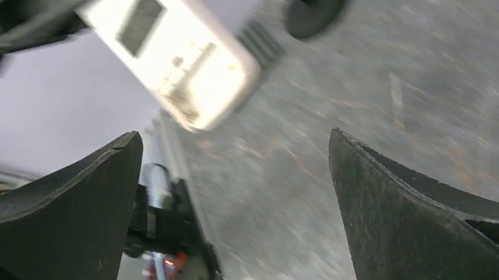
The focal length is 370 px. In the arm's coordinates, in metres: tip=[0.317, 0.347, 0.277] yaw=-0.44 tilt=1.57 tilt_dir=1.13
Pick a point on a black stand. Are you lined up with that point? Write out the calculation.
Black stand: pixel (317, 3)
Where the gripper would land, going straight down: (471, 260)
Error right in the picture ≈ -0.062 m
Error up in the picture ≈ 0.363 m
Picture right, in the arm's axes = (cos(yaw), sin(yaw)) = (cos(-0.44), sin(-0.44)) = (0.905, -0.426)
Picture up, in the arm's axes = (-sin(yaw), cos(yaw)) = (0.426, 0.905)
Move = error right × picture right + error up × picture up = -0.062 × (0.905, -0.426) + 0.363 × (0.426, 0.905) = (0.099, 0.355) m
Goal = tip + move = (0.317, 0.347) + (0.099, 0.355) = (0.416, 0.702) m
Length of the move = √(0.099² + 0.355²) = 0.369 m
Lined up (within 0.02 m)? 0.369 ≥ 0.02, so no
